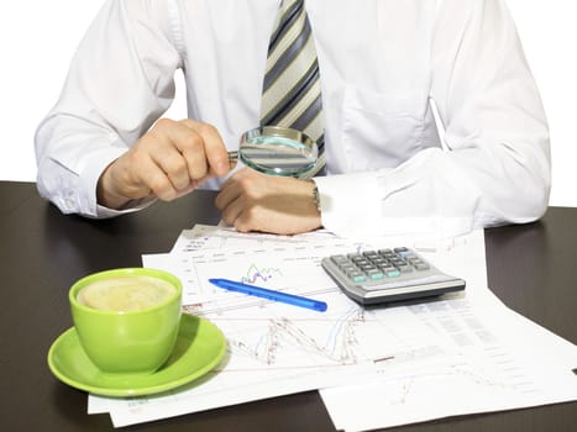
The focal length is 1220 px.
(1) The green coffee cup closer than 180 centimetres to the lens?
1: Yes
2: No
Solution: 1
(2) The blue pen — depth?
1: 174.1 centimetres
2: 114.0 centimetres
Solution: 2
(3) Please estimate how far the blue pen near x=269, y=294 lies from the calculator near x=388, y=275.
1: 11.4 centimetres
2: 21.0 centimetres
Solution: 1
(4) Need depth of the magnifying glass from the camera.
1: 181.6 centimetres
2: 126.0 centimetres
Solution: 2
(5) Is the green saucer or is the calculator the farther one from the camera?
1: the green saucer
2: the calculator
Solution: 2
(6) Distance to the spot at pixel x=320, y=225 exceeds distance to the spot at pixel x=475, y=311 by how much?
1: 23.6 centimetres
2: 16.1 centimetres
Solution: 1
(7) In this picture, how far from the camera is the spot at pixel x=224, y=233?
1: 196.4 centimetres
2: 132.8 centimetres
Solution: 2
